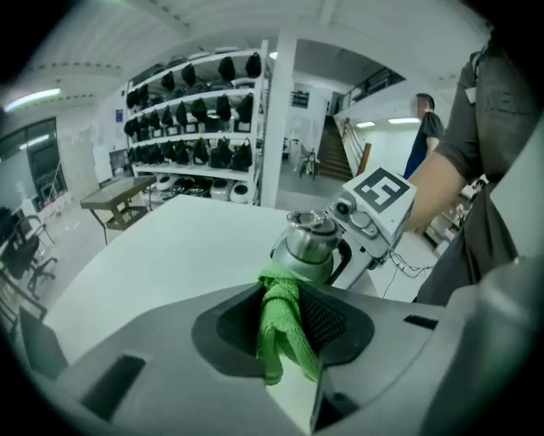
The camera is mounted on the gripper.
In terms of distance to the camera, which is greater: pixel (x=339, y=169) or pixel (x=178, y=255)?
pixel (x=339, y=169)
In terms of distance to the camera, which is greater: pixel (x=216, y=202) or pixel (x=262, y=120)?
pixel (x=262, y=120)
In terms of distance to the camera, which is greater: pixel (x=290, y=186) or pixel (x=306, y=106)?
pixel (x=306, y=106)
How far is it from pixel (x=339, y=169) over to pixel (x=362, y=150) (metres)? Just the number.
0.97
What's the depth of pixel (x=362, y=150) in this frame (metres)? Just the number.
3.30
